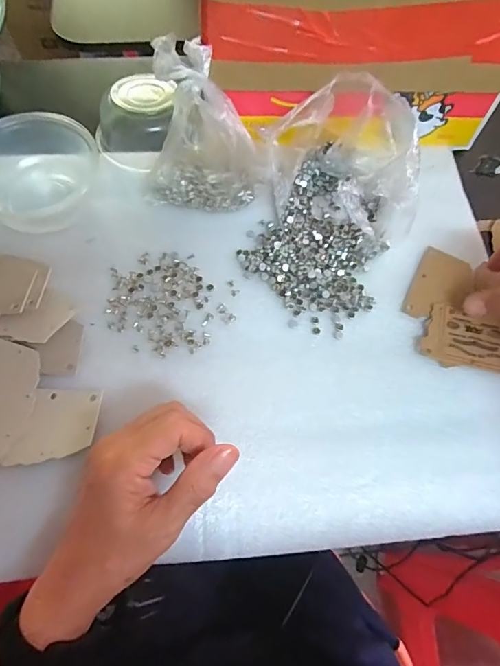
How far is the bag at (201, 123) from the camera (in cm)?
36.8
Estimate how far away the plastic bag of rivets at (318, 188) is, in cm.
36.8
